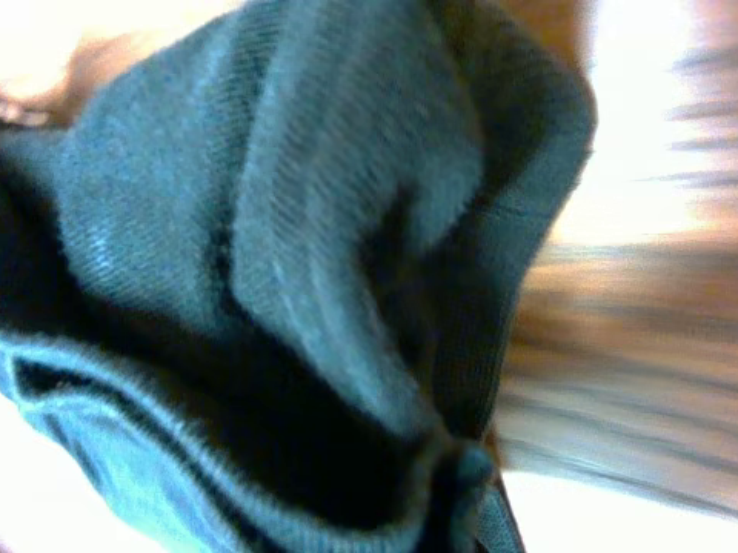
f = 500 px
Input: i need the depth for the spot at pixel 697,149
Output: 5.5 centimeters
Input: How far from the camera would you say the spot at pixel 317,135 is?
Output: 5.9 centimeters
Input: How far away does the spot at pixel 36,26 sit from the point where this was shot?
Output: 10.2 centimeters
Input: Depth to the spot at pixel 717,311, please.
Output: 6.1 centimeters
Input: I need to know if the spot at pixel 698,432 is closer than 5 centimeters to the camera.
Output: no
Input: From where this photo was taken, how far away is the spot at pixel 177,137?
Output: 6.8 centimeters
Input: Let me know the depth of the spot at pixel 609,364.
Output: 7.1 centimeters
